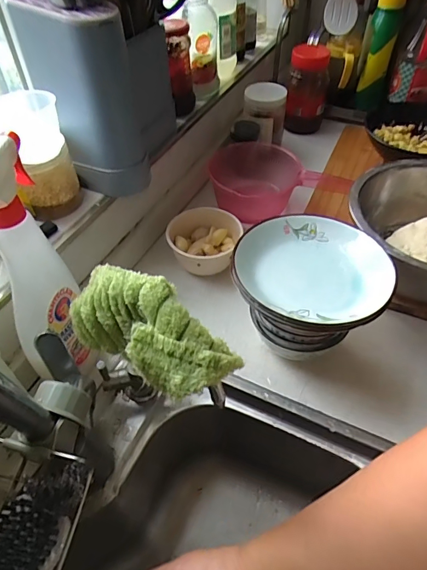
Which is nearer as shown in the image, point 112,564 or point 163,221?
point 112,564

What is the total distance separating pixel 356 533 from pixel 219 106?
0.76 m

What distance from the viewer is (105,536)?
547 millimetres

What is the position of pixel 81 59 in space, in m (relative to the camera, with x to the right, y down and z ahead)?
(-0.141, -0.240, 0.434)

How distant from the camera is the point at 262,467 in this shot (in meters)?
0.58

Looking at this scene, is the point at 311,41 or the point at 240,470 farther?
the point at 311,41

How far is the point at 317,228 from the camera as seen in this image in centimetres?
51.5

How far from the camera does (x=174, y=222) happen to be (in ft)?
2.13

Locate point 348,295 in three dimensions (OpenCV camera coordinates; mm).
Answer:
(148, 12, 445)

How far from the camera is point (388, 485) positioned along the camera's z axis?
28.6 cm

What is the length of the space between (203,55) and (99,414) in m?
0.59

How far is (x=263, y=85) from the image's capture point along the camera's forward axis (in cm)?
79.6

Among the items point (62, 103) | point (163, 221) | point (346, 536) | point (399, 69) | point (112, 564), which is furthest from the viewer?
point (399, 69)

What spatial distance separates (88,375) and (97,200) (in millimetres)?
240

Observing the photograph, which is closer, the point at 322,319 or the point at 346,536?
the point at 346,536

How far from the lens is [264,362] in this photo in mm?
542

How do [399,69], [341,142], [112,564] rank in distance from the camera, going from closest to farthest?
[112,564], [341,142], [399,69]

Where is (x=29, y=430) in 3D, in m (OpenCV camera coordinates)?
(-0.137, 0.108, 0.303)

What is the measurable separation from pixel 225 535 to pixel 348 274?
1.322ft

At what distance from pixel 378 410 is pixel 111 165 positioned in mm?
456

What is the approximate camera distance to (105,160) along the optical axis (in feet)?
1.73

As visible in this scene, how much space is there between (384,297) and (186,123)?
18.54 inches

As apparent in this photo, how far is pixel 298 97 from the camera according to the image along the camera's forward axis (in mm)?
881
